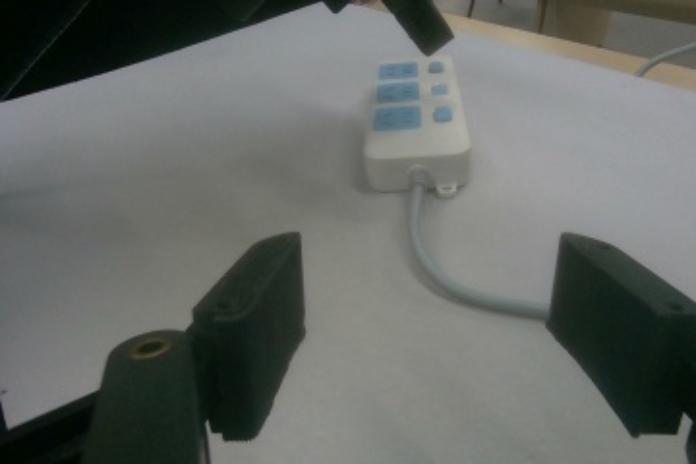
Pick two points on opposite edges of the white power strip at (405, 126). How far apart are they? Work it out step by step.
Physical size: about 6.9 cm
Opposite edges: (368, 126), (466, 126)
Size in pixels = 466 - 368 = 98 px
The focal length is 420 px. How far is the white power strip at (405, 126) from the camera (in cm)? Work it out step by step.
Distance = focal length * physical size / size in pixels = 420 * 6.9 / 98 = 29.6 cm
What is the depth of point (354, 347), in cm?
20.7
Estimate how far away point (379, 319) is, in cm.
21.7
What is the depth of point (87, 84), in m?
0.457
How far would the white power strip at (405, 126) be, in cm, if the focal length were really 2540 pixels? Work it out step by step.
Distance = focal length * physical size / size in pixels = 2540 * 6.9 / 98 = 178.8 cm
